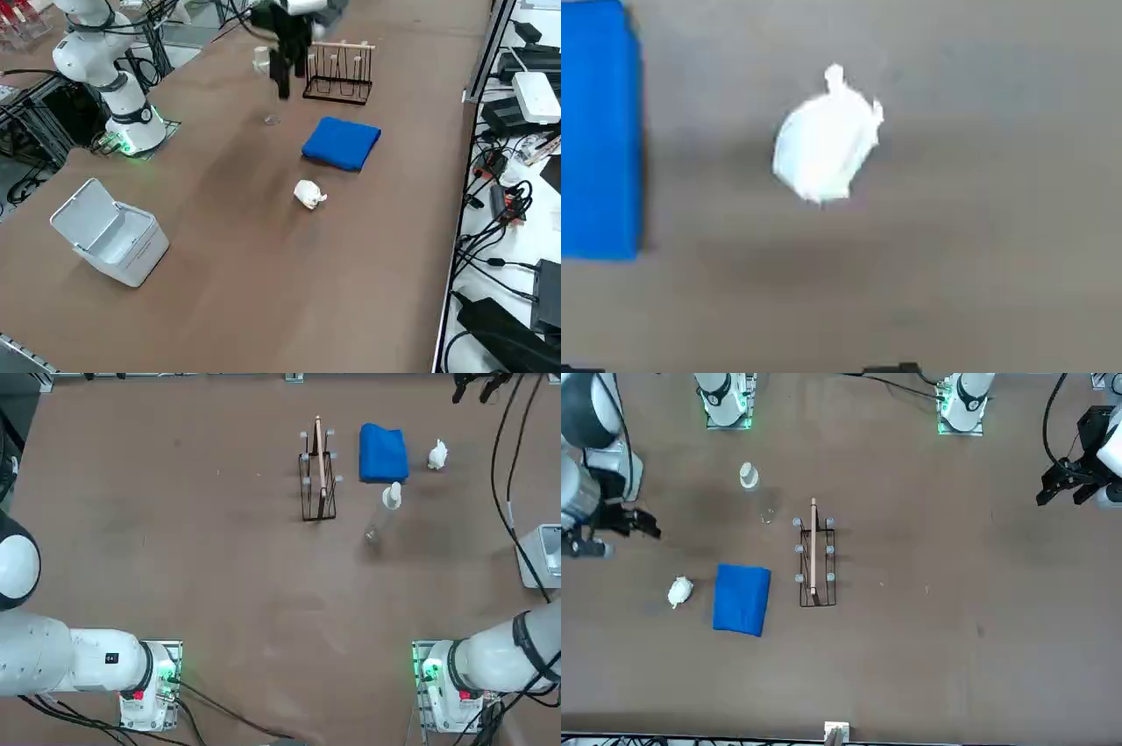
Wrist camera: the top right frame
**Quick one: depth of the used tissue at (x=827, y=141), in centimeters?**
40.5 cm

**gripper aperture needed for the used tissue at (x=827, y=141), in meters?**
0.080 m

